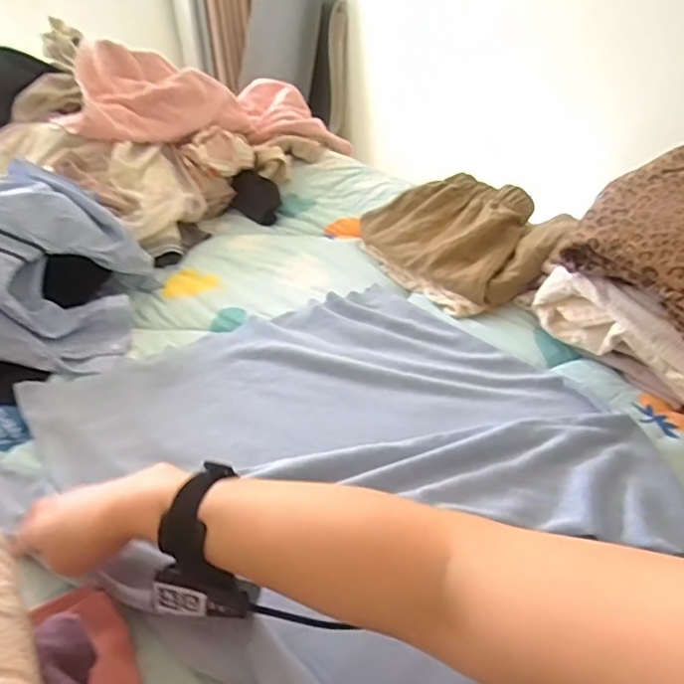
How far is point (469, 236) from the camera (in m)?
0.807
